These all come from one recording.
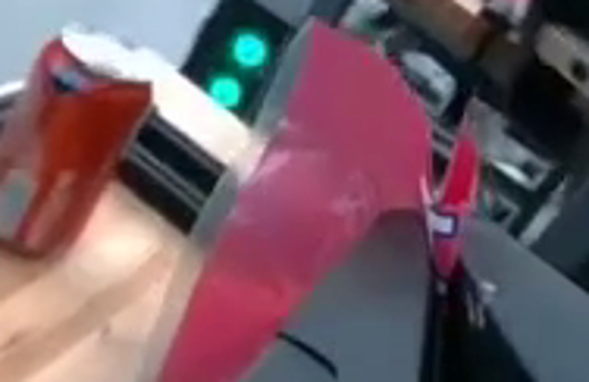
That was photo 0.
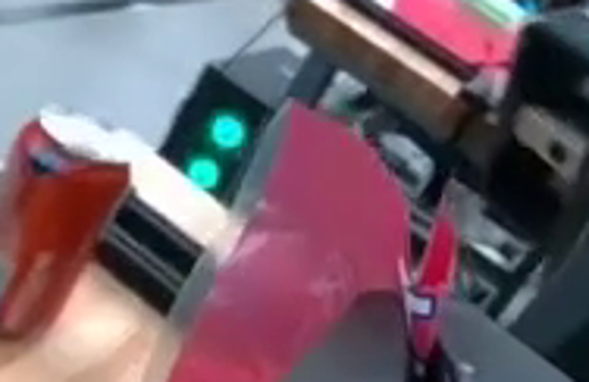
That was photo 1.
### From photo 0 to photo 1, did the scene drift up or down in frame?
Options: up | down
down

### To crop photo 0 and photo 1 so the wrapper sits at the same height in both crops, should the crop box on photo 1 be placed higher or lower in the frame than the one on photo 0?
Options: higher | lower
lower

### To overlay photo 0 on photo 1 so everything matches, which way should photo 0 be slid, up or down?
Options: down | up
down

